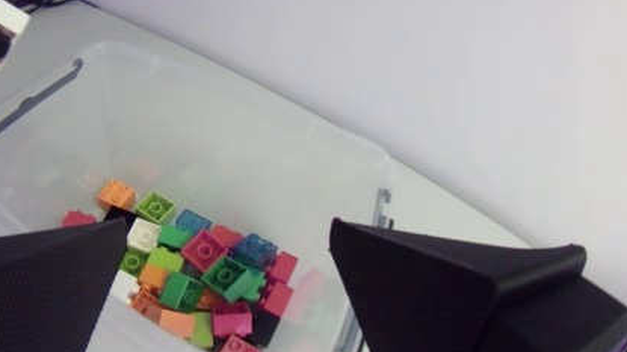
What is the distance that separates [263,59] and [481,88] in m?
0.353

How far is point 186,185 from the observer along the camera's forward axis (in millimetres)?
322

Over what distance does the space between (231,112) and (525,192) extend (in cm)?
47.6

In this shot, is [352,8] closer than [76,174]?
No

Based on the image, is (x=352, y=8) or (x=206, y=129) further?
(x=352, y=8)

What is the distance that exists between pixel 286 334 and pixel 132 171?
0.232 metres

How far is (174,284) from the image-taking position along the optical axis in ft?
0.857

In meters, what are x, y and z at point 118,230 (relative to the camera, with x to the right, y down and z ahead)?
(-0.056, 0.017, 0.088)

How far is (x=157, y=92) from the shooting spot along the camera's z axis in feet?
0.877

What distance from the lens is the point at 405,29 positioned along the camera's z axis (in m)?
0.426

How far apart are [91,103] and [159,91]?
7.4 cm

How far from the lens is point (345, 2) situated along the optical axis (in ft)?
1.434

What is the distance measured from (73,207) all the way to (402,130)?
0.462 m

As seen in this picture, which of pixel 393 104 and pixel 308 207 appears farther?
pixel 393 104

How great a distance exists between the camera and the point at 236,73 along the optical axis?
1.900 ft

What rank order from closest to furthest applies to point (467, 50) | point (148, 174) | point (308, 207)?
1. point (308, 207)
2. point (148, 174)
3. point (467, 50)

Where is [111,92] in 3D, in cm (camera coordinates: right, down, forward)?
(-18.9, -7.7, 27.7)

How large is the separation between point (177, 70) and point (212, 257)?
0.555 ft

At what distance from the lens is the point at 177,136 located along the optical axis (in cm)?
28.8

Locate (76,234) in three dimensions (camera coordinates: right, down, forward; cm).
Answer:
(-5.3, 1.5, 6.5)

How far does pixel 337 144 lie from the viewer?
0.839 ft

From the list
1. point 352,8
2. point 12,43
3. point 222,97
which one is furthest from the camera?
point 352,8

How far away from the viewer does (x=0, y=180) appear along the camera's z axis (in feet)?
0.605
